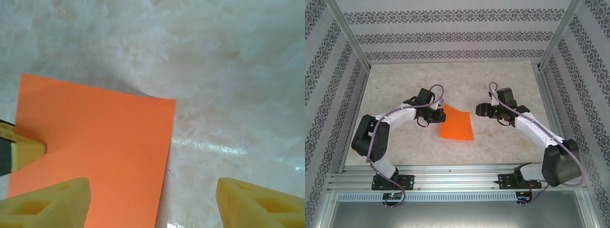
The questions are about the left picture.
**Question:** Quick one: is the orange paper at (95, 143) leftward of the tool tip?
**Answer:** yes

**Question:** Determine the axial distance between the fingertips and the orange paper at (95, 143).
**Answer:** approximately 12.2cm

